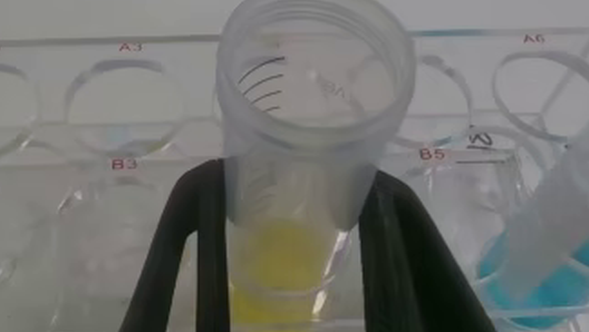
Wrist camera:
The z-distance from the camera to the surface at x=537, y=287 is 6.0 inches.
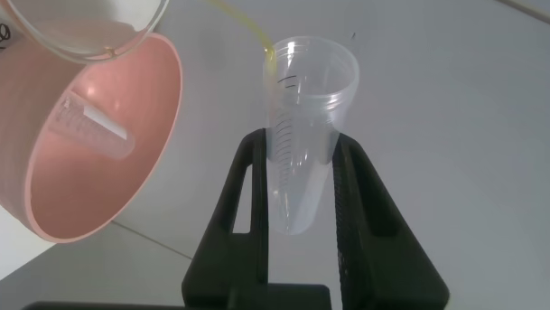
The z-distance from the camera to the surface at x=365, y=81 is 11.8 inches.
